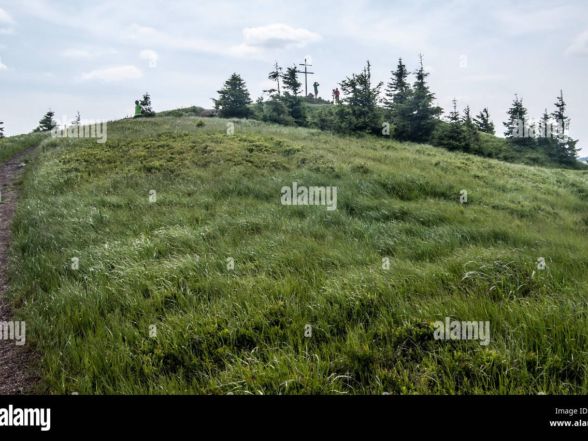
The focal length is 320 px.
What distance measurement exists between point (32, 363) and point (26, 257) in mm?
4013

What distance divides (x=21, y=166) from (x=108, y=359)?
20.3 meters

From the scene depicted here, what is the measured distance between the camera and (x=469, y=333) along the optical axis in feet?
10.6

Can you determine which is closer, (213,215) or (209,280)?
(209,280)

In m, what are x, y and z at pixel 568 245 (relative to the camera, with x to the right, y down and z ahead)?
(5.63, 0.51, 6.22)

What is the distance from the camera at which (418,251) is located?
590cm

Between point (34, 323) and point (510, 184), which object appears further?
point (510, 184)

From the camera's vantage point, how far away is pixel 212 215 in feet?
29.1

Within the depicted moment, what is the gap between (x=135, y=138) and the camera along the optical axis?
2115 centimetres

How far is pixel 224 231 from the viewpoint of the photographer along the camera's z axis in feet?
24.6

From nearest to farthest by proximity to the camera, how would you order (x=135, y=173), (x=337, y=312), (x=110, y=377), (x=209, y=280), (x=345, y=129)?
(x=110, y=377), (x=337, y=312), (x=209, y=280), (x=135, y=173), (x=345, y=129)

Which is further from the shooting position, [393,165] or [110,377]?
[393,165]

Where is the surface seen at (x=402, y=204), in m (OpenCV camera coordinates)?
(3.32, -0.47, 9.44)

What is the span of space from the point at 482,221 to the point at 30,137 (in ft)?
124

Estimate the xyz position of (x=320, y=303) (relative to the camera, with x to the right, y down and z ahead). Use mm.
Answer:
(350, 1073, 4082)

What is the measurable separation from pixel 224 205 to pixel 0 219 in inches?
260

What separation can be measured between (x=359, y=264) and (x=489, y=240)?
3.46m

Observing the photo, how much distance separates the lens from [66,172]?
14.4 m

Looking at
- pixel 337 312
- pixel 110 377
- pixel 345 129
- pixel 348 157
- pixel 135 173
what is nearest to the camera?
pixel 110 377

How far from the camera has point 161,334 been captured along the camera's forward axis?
3753 mm

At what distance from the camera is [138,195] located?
11.0m

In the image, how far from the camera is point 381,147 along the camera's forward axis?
22979 mm
